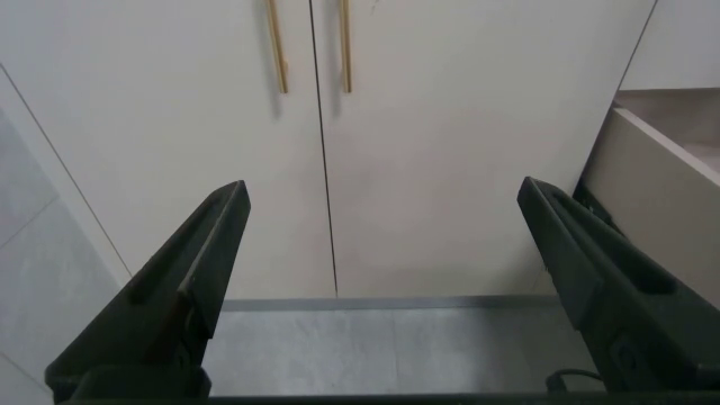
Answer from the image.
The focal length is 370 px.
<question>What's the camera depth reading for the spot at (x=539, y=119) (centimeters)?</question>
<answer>50.5 centimeters</answer>
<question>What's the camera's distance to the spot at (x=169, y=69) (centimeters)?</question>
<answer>44.8 centimeters</answer>
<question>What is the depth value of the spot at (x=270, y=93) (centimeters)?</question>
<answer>47.1 centimeters</answer>
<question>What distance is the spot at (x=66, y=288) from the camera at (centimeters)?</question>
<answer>58.4 centimeters</answer>
